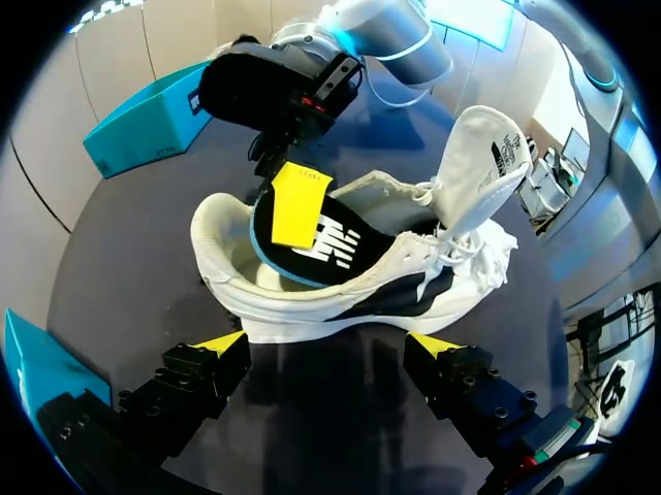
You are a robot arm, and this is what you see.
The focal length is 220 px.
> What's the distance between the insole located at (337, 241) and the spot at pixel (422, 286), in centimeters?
6.5
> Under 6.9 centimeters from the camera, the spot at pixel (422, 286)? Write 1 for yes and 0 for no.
0
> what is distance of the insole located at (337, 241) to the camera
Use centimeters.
12.3
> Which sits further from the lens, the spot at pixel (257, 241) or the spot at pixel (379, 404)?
spot at pixel (379, 404)
